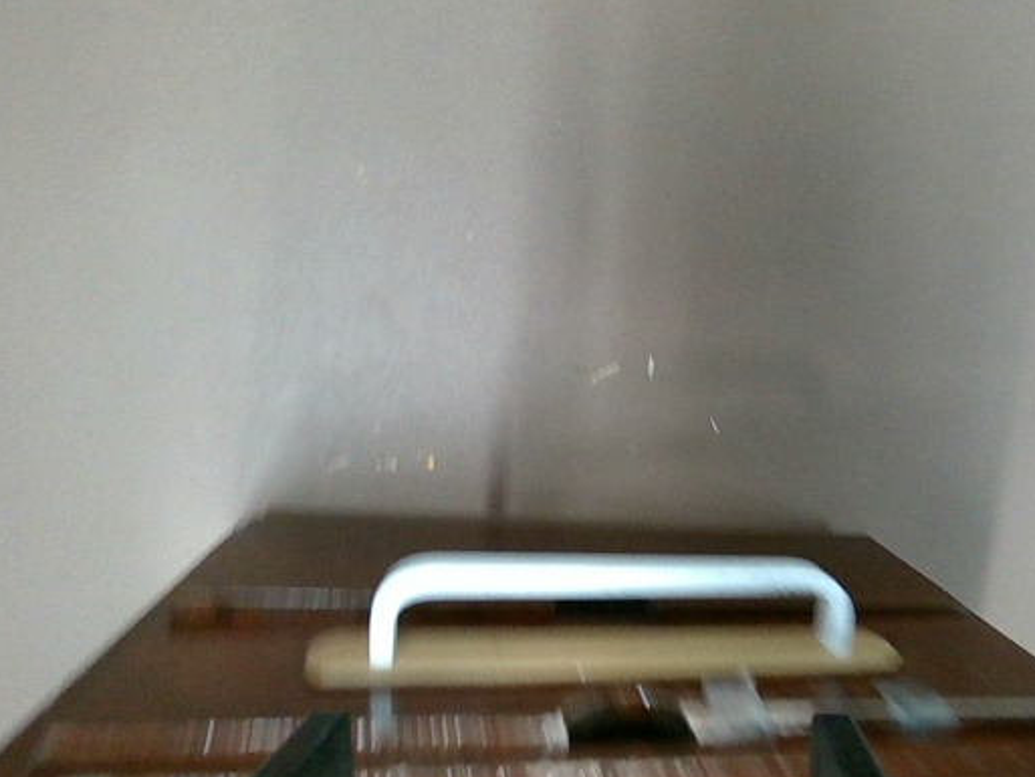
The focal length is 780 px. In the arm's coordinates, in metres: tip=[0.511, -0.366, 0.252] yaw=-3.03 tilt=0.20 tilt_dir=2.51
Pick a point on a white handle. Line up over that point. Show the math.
White handle: at (475, 576)
Spot straight below the gripper: (556, 564)
Offset right in the image ≈ -0.026 m
Offset up in the image ≈ -0.002 m
Image right, in the arm's axes = (cos(yaw), sin(yaw)) = (cos(-3.03), sin(-3.03)) = (-0.994, -0.111)
Image up, in the arm's axes = (-sin(yaw), cos(yaw)) = (0.111, -0.994)
Move = offset right × image right + offset up × image up = -0.026 × (-0.994, -0.111) + (-0.002) × (0.111, -0.994) = (0.026, 0.005) m
Target = tip + move = (0.511, -0.366) + (0.026, 0.005) = (0.537, -0.361) m
Distance to move = √(0.026² + 0.005²) = 0.026 m
Already lined up (within 0.02 m)? 0.026 ≥ 0.02, so no
